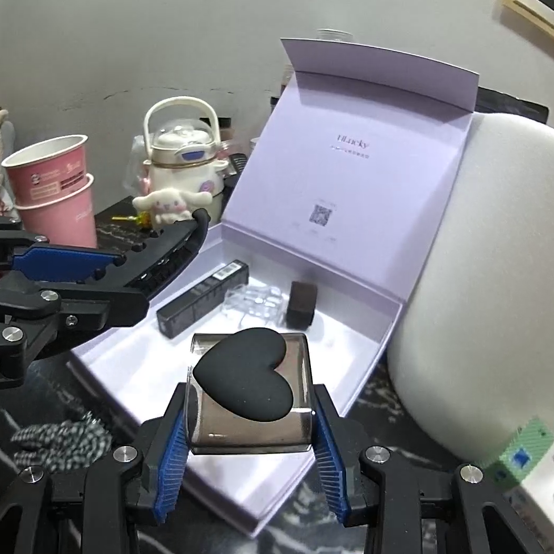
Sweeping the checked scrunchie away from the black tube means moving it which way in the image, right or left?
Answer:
left
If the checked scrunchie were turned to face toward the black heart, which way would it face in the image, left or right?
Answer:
right
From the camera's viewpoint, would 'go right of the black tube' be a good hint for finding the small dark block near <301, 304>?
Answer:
yes
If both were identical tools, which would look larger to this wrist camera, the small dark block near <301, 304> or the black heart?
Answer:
the black heart
